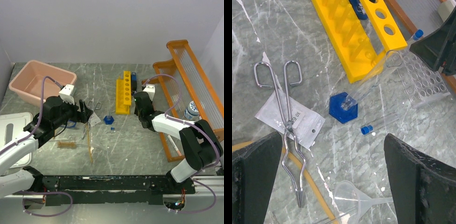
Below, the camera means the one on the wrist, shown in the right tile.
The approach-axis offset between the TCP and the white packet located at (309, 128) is 10.5 centimetres.
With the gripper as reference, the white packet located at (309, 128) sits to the left.
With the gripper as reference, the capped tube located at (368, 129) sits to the right.
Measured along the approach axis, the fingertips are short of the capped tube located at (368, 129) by 12.0 centimetres.
